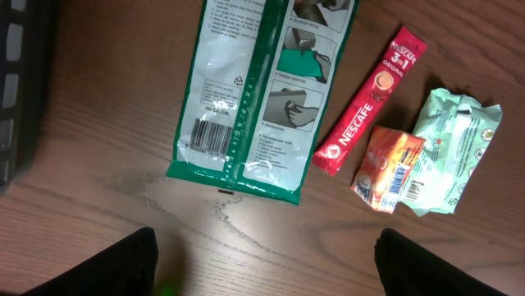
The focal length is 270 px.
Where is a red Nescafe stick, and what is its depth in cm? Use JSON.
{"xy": [407, 48], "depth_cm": 25.2}
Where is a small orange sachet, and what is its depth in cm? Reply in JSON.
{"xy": [394, 148], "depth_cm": 23.2}
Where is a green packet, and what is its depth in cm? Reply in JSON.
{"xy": [456, 126], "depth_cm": 25.9}
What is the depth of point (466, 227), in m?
0.313
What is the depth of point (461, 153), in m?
0.260
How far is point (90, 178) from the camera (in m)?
0.273
